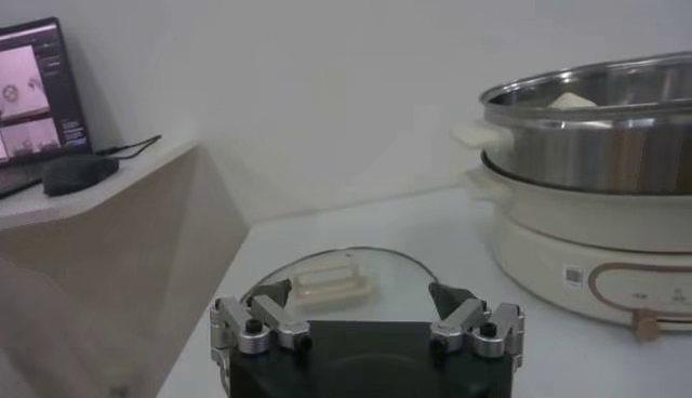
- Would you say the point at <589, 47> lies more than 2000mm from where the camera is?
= No.
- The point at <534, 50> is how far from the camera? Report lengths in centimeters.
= 64.3
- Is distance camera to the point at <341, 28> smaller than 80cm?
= Yes.
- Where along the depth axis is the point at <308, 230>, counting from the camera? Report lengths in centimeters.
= 68.8
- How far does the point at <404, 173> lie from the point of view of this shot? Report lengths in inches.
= 29.0
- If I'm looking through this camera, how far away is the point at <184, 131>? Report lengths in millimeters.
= 717
